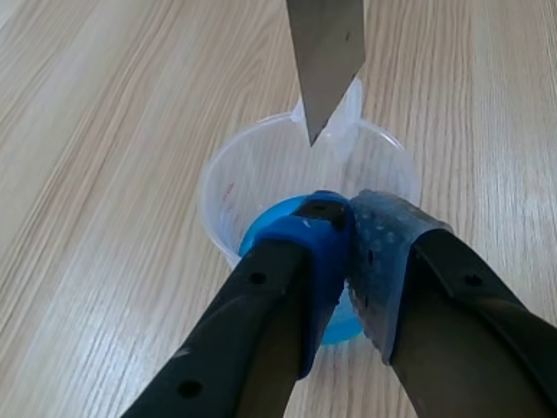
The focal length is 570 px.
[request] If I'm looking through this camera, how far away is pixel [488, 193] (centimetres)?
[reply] I'd say 33.7 centimetres.
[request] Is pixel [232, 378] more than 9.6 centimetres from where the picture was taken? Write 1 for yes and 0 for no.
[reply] 0
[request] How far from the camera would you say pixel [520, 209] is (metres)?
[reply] The camera is 0.328 metres from pixel [520, 209].
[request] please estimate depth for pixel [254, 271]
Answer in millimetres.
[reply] It's 87 millimetres away.
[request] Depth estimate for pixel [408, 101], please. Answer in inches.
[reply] It's roughly 15.7 inches from the lens.
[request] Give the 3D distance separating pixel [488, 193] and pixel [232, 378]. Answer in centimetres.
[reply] roughly 30.4 centimetres
